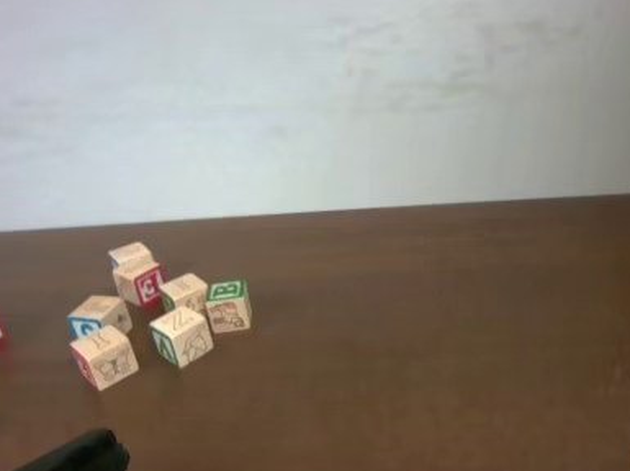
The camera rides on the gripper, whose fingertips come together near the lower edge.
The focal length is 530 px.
<question>How far are the tips of the gripper jaws from the cube @ [105, 357]?
Options: 0.177 meters | 0.333 meters | 0.094 meters</question>
<answer>0.333 meters</answer>
